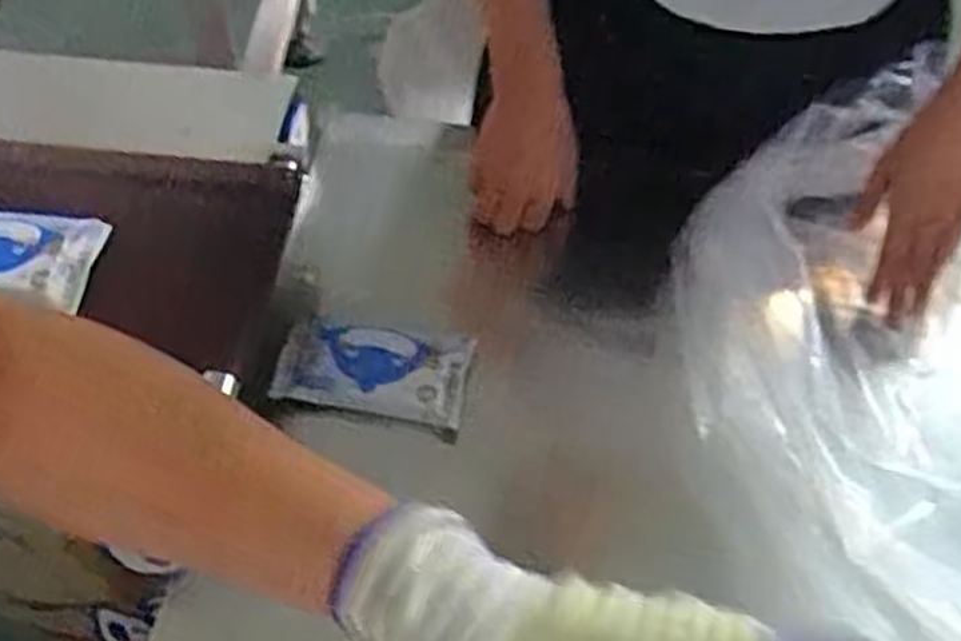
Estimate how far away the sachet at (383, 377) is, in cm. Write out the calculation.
Endpoints: (281, 349), (465, 391)
Physical size ≈ 14.1 cm
Apparent size = √((465 − 281)² + (391 − 349)²) = 189 px
Focal length ≈ 1050 px
Depth = focal length × physical size / apparent size = 1050 × 14.1 / 189 = 78.3 cm
